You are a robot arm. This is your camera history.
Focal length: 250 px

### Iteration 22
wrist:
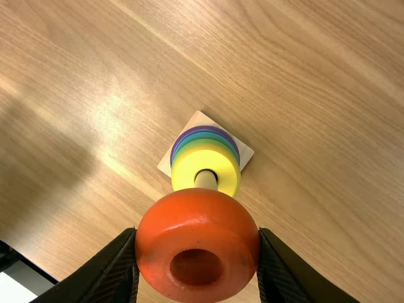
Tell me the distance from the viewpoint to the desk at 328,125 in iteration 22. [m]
0.297

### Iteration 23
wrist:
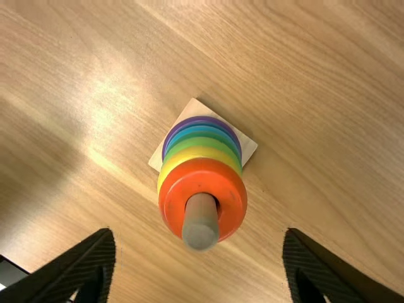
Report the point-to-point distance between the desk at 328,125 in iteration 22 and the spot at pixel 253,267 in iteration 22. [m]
0.269
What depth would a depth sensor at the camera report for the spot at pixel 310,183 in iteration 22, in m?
0.306
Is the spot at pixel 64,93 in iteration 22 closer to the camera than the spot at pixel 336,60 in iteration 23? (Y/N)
N.
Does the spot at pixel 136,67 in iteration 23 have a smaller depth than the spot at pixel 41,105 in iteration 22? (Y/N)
Y.
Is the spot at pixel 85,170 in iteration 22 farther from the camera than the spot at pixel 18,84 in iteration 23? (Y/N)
Y.
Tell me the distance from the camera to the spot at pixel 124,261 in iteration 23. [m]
0.301
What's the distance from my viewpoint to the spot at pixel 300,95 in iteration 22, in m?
0.294
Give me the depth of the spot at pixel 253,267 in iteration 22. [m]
0.079
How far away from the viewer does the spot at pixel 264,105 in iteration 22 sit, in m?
0.297
